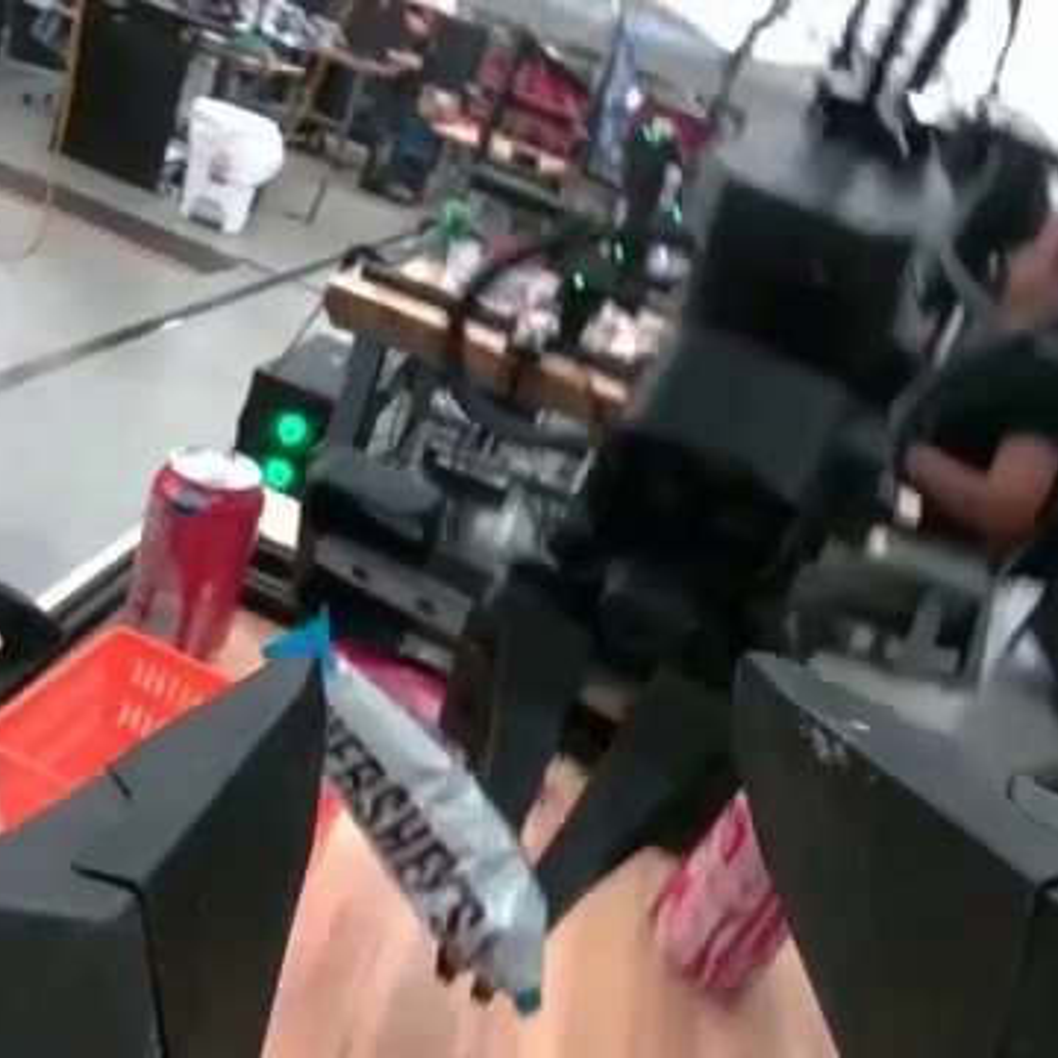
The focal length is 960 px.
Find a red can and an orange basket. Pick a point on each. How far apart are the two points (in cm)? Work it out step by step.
Red can: at (201, 524), depth ≈ 53.6 cm
Orange basket: at (124, 686), depth ≈ 50.3 cm
Difference in the image plane ≈ 9.2 cm
Depth difference = 53.6 − 50.3 = 3.3 cm
Total distance = √(difference in the image plane² + depth difference²) = √(9.2² + 3.3²) = 9.8 cm
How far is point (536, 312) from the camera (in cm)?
175.9
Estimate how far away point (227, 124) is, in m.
5.018
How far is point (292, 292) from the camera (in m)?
4.821
